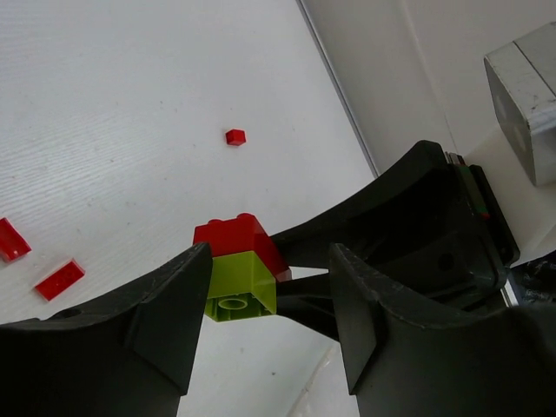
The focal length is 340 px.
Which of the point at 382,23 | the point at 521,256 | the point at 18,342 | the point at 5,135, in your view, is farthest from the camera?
the point at 382,23

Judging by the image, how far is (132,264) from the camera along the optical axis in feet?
1.070

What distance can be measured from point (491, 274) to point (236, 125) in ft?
1.267

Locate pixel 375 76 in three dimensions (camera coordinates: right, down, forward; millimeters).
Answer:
(192, -275, 681)

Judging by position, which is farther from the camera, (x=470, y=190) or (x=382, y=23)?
(x=382, y=23)

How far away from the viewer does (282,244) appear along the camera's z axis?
0.625 ft

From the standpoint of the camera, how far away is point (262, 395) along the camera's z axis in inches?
15.97

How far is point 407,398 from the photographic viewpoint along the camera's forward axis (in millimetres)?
64

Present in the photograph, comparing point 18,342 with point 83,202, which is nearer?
point 18,342

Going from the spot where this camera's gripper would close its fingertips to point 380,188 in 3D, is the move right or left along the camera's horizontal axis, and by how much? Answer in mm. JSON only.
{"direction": "right", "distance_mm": 56}

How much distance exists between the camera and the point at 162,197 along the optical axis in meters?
0.360

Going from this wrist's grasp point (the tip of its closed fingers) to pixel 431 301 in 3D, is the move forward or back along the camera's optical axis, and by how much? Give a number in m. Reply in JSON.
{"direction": "back", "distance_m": 0.067}

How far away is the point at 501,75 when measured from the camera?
114 mm

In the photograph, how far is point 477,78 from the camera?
590mm

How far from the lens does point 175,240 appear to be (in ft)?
1.187

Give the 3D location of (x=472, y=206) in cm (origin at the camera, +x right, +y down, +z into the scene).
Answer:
(7.9, -0.3, 13.9)

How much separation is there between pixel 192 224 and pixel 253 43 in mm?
304

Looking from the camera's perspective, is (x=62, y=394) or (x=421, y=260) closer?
(x=62, y=394)

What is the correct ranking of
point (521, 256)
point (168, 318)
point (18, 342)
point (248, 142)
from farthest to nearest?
point (248, 142), point (521, 256), point (168, 318), point (18, 342)

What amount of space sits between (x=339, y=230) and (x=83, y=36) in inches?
12.92

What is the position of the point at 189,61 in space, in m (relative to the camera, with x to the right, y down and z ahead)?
(-0.113, -0.189, 0.419)

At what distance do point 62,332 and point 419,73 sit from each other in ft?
2.336

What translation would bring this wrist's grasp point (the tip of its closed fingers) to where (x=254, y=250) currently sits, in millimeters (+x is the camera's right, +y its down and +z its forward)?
(-5, 0, 0)

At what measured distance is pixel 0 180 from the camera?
0.871 feet

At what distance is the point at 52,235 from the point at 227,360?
0.722ft

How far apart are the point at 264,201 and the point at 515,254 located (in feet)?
1.172

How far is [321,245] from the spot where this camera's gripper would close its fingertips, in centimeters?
5.0
